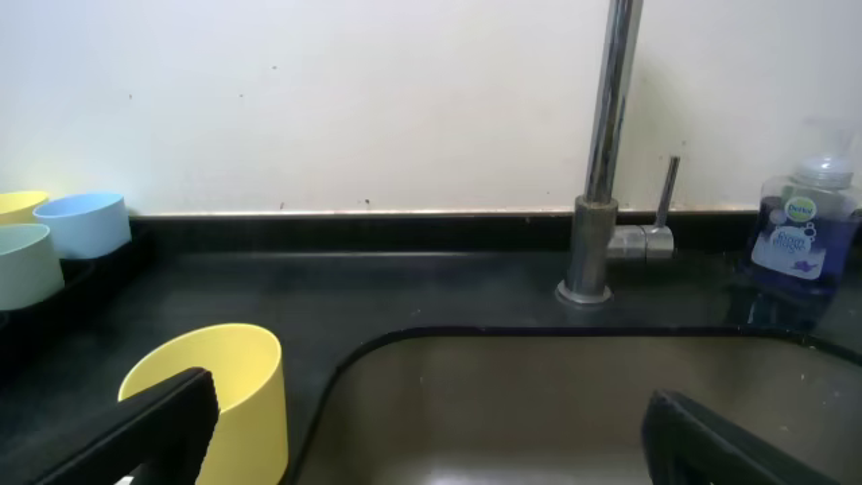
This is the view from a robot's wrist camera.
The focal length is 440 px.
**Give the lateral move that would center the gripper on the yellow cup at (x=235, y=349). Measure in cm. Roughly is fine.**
left: 12 centimetres

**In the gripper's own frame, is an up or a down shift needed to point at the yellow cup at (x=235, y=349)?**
down

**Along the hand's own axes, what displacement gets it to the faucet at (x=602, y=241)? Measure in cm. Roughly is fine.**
right: 14 centimetres; down: 10 centimetres; forward: 27 centimetres

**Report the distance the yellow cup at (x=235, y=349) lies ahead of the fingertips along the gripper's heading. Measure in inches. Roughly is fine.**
about 5 inches

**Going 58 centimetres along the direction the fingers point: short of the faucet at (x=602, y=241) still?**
no

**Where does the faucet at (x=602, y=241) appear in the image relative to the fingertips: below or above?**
above

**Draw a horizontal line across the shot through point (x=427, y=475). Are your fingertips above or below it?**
above

